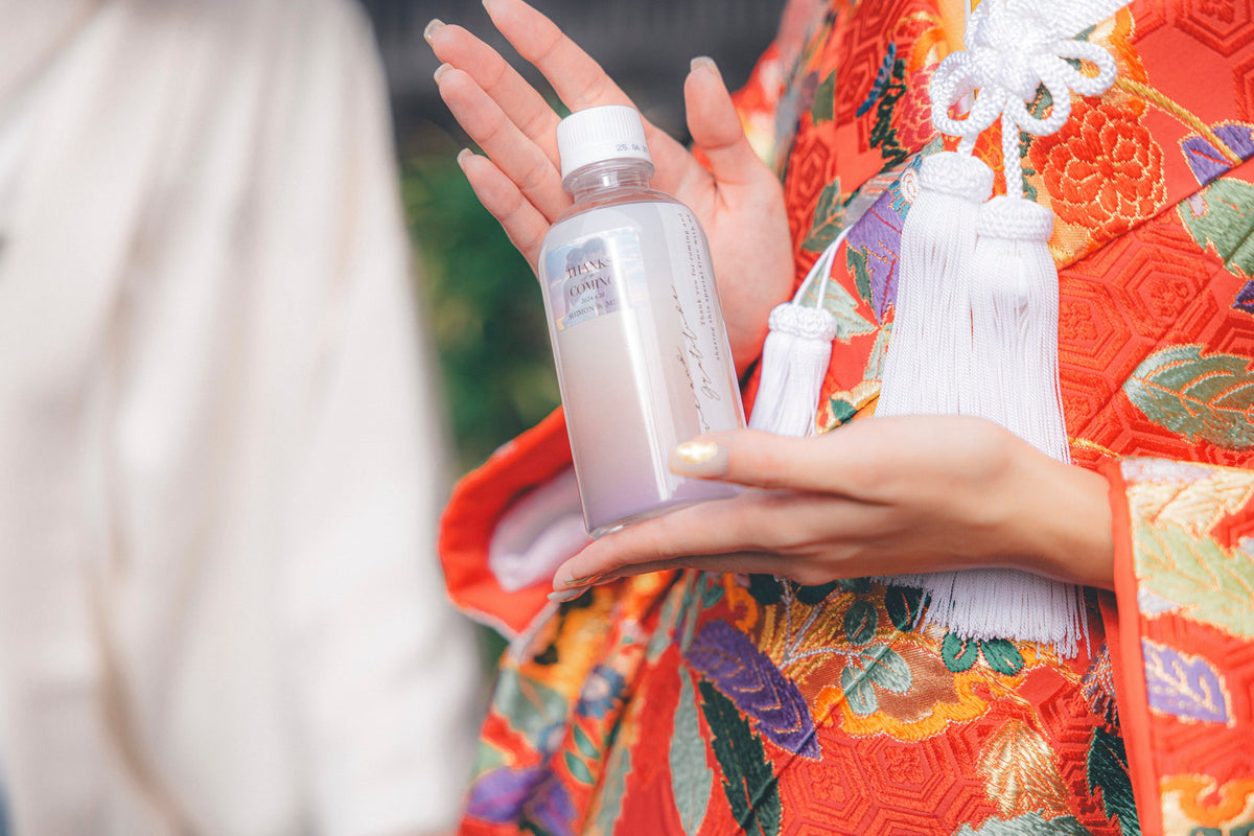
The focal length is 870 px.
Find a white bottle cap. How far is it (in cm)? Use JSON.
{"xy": [601, 137], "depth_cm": 31.0}
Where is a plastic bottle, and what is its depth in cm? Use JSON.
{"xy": [633, 327], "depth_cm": 28.8}
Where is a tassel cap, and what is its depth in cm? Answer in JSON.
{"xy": [1015, 219], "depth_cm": 27.2}
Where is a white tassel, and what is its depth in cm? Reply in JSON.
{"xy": [1020, 413], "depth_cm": 27.8}
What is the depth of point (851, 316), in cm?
30.9
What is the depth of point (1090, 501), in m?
0.26
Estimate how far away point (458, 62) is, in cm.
34.1
